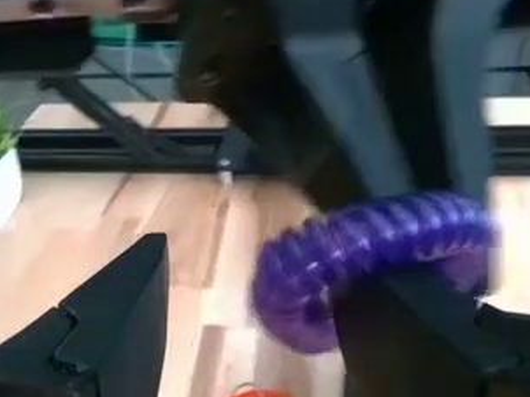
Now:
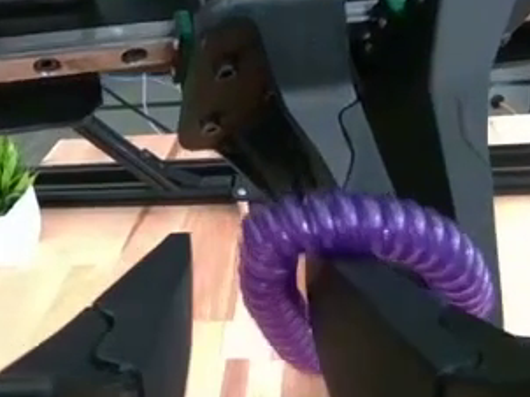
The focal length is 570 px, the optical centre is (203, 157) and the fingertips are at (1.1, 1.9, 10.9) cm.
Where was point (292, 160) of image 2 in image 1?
[290, 111]
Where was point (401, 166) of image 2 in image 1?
[402, 122]
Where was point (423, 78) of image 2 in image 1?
[427, 33]
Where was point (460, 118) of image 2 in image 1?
[464, 75]
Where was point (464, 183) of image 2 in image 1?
[468, 145]
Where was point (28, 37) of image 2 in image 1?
out of view
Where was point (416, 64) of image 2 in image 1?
[416, 16]
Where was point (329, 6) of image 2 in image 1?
out of view
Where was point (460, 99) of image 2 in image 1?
[465, 55]
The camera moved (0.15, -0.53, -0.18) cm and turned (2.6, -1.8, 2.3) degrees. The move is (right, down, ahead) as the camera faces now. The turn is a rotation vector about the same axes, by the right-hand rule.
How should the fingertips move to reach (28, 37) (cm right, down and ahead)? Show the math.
Same point in image 1: out of view, so can't triangulate
Depth by eye ≈ 12.6 cm
Right of the camera = (x − centre x) × depth / focal length = (28 − 203) × 12.6 / 570 = -3.9 cm
Down from the camera = (y − centre y) × depth / focal length = (37 − 157) × 12.6 / 570 = -2.7 cm
Offset = (right, down, depth) − fingertips = (-3.9, -2.7, 12.6) − (1.1, 1.9, 10.9) = (-5.0, -4.6, 1.7) cm
Between the fingers? no
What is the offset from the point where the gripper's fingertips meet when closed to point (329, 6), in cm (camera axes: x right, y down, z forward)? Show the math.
Same point in image 1: out of view, so can't triangulate
Depth by eye ≈ 11.7 cm
Right of the camera = (x − centre x) × depth / focal length = (329 − 203) × 11.7 / 570 = 2.6 cm
Down from the camera = (y − centre y) × depth / focal length = (6 − 157) × 11.7 / 570 = -3.1 cm
Offset = (right, down, depth) − fingertips = (2.6, -3.1, 11.7) − (1.1, 1.9, 10.9) = (1.5, -5.0, 0.8) cm
Between the fingers? no
